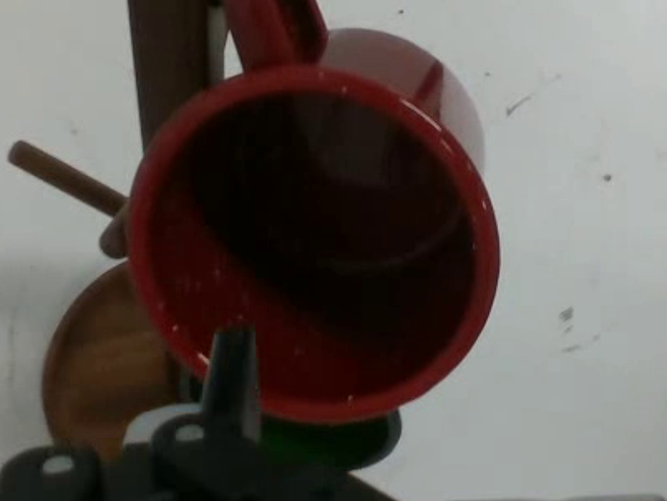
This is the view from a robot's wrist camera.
<question>Give the pixel coordinates of a red mug. If something is missing from the image, reply "missing".</question>
<answer>(x=317, y=241)</answer>
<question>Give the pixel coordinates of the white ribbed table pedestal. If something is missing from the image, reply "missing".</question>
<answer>missing</answer>
<question>Work out how far the surface at (x=12, y=277) is from the camera's viewpoint. (Unit: mm) Just the number.</question>
<answer>495</answer>
